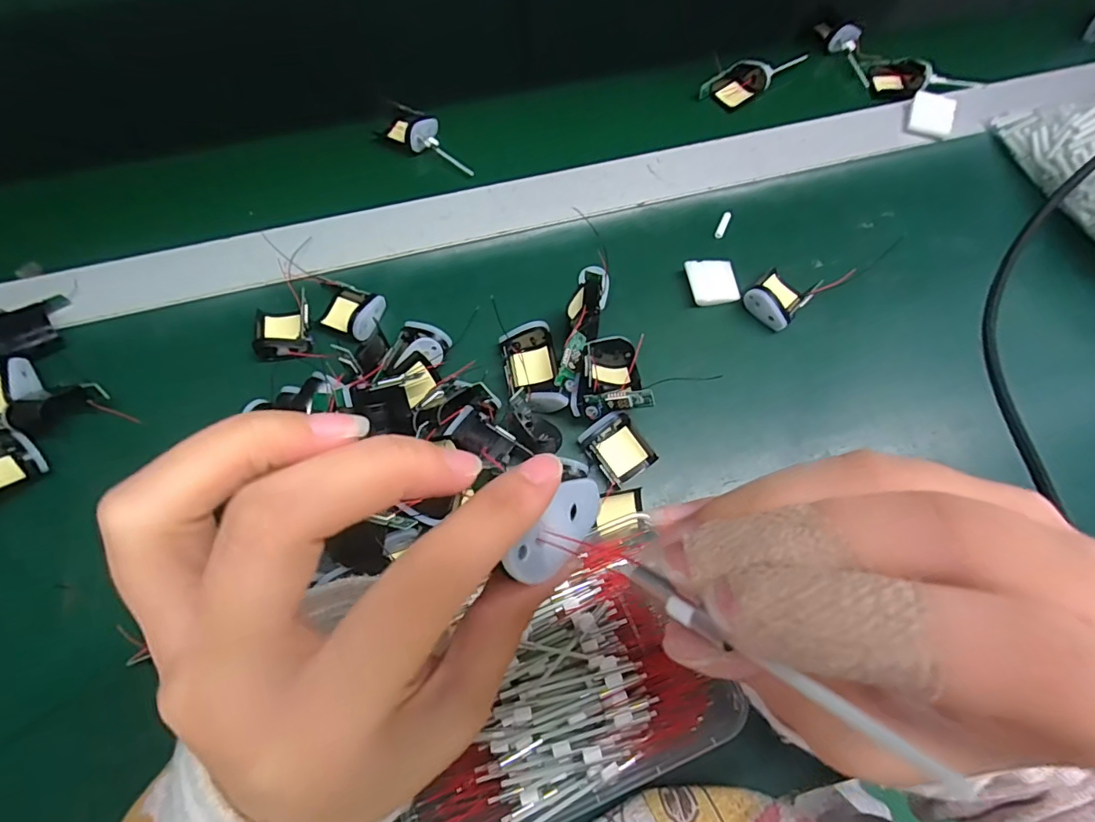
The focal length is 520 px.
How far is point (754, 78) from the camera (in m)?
0.453
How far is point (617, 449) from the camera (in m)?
0.328
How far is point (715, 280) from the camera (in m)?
0.379
